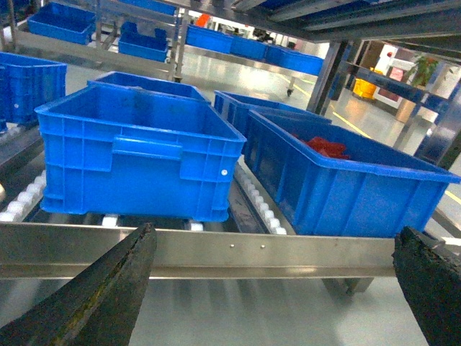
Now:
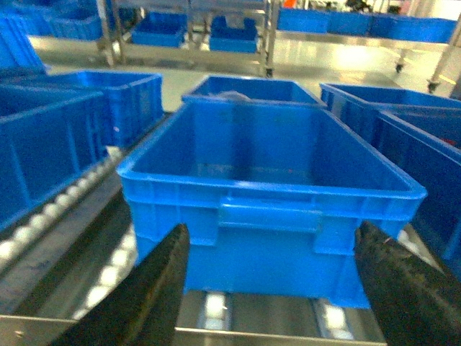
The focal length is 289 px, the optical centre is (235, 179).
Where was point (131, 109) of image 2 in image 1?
[34, 90]
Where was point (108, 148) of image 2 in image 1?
[6, 122]
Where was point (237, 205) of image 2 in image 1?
[126, 139]
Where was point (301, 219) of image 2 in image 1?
[169, 150]
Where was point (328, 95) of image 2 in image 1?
[219, 99]
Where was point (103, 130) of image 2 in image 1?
[2, 104]
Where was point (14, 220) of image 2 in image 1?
out of view
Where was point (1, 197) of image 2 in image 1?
out of view
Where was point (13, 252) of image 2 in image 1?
out of view
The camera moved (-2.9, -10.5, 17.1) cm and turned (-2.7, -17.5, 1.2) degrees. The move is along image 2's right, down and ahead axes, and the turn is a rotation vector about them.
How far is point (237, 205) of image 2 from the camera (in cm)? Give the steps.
Same point in image 1: (126, 139)
Lens distortion: small
With the camera's turn undone = (126, 139) rotated by (2.7, 17.5, -1.2) degrees = (218, 129)
Shift in y = 129 - 205 = -76 px
Pixels from centre = 129 - 179 = -50 px
Depth = (focal length · move down - pixels from centre · move ahead) / shift = (289 · (-10.5) - (-50) · 17.1) / (-76) = (-3034.5 - (-855)) / (-76) = -2179.5 / (-76) = 28.7 cm
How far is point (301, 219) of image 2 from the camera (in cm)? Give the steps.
Same point in image 1: (169, 150)
Lens distortion: small
With the camera's turn undone = (169, 150) rotated by (2.7, 17.5, -1.2) degrees = (258, 137)
Shift in y = 137 - 219 = -82 px
Pixels from centre = 137 - 179 = -42 px
Depth = (focal length · move down - pixels from centre · move ahead) / shift = (289 · (-10.5) - (-42) · 17.1) / (-82) = (-3034.5 - (-718.2)) / (-82) = -2316.3 / (-82) = 28.2 cm
